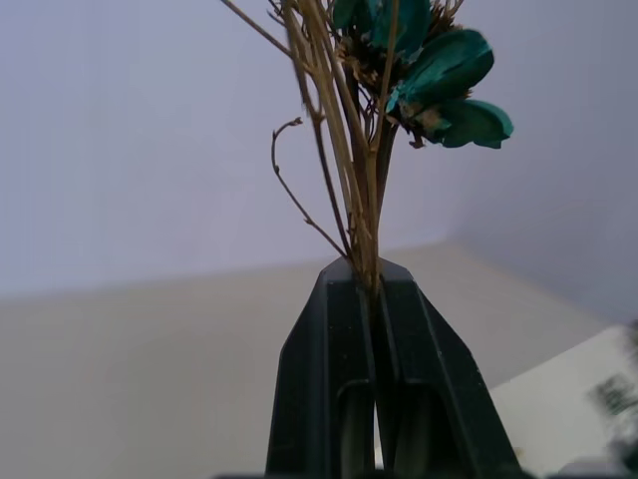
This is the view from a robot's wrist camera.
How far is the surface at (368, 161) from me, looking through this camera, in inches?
3.4 in.
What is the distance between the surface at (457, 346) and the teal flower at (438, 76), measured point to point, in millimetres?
59 mm.
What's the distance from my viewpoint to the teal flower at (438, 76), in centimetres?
8.7 cm.
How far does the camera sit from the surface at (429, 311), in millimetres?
71 mm.
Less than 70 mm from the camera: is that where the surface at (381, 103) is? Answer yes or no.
No.
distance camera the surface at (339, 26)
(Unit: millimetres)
87 mm.
